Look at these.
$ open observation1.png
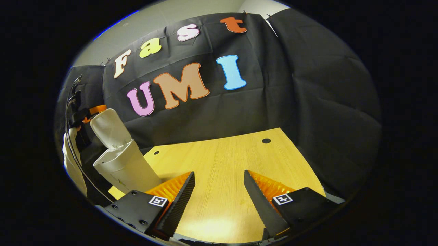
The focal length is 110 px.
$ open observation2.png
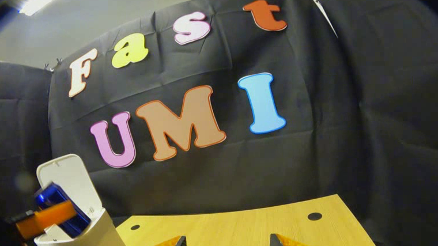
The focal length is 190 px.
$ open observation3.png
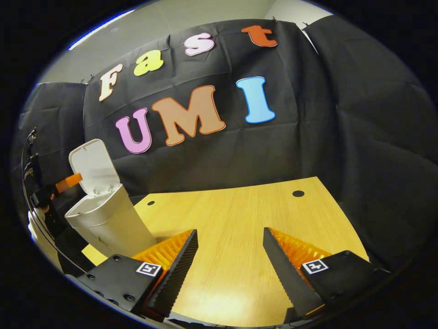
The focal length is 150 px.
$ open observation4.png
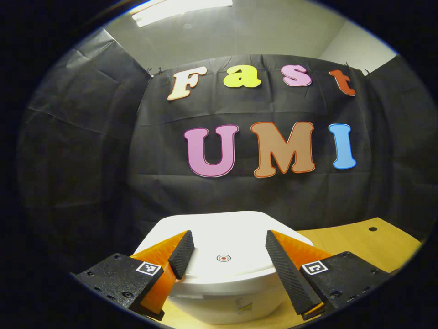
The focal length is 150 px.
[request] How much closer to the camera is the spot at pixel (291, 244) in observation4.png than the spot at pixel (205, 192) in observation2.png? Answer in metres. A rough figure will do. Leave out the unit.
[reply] 0.74
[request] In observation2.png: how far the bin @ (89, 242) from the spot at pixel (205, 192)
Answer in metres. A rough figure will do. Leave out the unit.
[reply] 0.64
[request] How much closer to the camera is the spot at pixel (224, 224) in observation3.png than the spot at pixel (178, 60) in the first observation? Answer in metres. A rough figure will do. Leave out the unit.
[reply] 0.13
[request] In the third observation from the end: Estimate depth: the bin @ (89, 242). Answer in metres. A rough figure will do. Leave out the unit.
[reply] 0.24
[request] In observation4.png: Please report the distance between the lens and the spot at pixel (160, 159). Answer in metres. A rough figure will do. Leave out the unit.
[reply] 0.81
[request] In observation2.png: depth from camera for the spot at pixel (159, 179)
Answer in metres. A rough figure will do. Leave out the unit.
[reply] 0.86
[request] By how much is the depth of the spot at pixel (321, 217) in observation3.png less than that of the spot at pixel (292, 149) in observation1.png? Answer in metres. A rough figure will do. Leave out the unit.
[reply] 0.08
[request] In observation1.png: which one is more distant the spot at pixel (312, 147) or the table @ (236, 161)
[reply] spot at pixel (312, 147)
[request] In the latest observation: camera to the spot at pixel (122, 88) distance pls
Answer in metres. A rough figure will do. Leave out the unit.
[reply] 0.65
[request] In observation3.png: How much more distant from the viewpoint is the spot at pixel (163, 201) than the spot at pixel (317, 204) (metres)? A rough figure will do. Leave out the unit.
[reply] 0.35
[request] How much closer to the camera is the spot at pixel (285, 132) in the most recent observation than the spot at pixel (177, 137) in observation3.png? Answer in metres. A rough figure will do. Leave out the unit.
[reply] 0.21
